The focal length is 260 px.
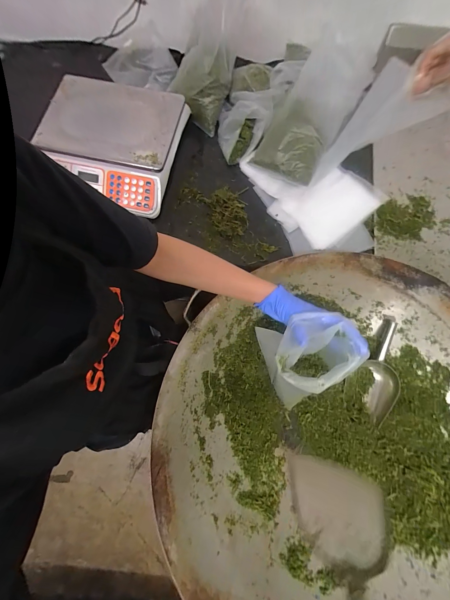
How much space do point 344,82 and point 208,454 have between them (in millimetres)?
967

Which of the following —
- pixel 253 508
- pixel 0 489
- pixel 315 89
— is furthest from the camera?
pixel 315 89

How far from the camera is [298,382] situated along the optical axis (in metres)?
0.396

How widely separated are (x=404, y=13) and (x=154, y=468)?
1435 millimetres

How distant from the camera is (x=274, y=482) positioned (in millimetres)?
647

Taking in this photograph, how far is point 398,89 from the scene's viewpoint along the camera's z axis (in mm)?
468

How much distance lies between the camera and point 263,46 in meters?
0.716

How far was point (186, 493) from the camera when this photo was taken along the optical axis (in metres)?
0.526

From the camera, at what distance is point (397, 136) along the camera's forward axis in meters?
0.739

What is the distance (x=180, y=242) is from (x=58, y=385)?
0.870 feet

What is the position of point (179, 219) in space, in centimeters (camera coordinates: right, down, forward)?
(-12.0, -21.0, 68.3)

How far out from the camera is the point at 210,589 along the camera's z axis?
1.493ft

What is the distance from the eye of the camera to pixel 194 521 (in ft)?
1.675

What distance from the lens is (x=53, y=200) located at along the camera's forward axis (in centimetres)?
26.0

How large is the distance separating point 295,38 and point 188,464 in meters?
1.180

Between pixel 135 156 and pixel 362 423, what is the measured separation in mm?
865

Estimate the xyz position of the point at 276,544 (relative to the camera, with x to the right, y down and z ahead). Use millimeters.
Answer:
(112, 534, 570)

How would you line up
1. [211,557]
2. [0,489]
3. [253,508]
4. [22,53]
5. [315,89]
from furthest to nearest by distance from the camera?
[22,53] > [315,89] > [253,508] > [211,557] > [0,489]

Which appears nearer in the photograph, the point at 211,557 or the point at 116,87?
the point at 211,557

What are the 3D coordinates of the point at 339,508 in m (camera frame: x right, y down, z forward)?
(0.152, 0.276, 0.345)

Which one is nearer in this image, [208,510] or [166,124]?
[208,510]

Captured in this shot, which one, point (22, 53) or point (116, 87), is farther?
point (22, 53)

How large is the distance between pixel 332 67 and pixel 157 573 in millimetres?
1963
